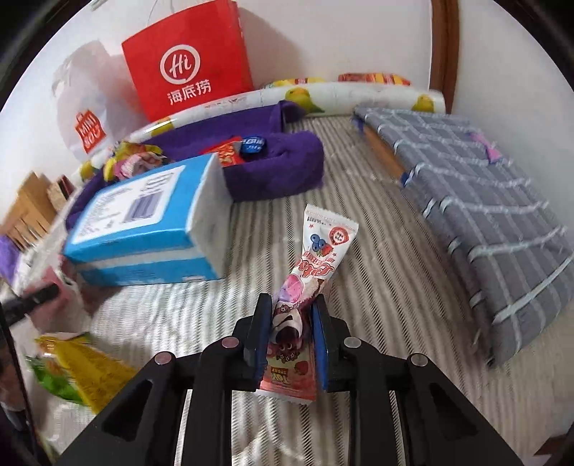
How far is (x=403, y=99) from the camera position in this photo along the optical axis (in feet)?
0.983

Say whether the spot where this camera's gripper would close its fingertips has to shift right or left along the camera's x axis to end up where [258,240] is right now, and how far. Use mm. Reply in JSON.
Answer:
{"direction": "left", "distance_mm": 27}

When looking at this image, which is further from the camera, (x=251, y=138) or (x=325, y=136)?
(x=325, y=136)

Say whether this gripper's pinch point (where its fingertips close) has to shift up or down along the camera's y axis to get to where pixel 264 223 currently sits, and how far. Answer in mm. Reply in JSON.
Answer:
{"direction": "up", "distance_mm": 53}

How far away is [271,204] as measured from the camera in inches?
7.81

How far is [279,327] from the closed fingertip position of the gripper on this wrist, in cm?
2.9

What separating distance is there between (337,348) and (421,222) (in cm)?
14.2

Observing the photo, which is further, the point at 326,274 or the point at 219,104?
the point at 219,104

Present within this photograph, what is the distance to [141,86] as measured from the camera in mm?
276

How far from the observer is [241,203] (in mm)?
205

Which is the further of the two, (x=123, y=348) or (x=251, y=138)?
(x=251, y=138)

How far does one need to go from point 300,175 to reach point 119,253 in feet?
0.524

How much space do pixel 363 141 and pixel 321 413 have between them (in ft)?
0.987

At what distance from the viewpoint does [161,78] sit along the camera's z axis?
27.8 centimetres

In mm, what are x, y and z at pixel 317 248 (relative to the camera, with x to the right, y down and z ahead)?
(15, 3, 131)

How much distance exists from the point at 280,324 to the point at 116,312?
15.0cm

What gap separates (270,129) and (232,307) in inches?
9.60

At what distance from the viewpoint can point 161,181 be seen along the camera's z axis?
0.462 ft

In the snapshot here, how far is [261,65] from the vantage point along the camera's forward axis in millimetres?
371

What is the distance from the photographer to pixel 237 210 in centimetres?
19.9

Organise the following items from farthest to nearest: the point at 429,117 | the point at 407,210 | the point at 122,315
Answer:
the point at 429,117, the point at 407,210, the point at 122,315

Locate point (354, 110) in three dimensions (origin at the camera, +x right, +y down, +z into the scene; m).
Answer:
(0.091, -0.191, 0.268)

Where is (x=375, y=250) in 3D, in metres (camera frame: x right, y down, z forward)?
(0.061, 0.005, 0.154)

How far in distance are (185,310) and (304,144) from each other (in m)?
0.162

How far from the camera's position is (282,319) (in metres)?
0.104

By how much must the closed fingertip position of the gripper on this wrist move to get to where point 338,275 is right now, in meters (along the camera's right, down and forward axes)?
(0.030, -0.015, 0.015)

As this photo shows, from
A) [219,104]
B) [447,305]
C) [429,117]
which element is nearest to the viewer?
[447,305]
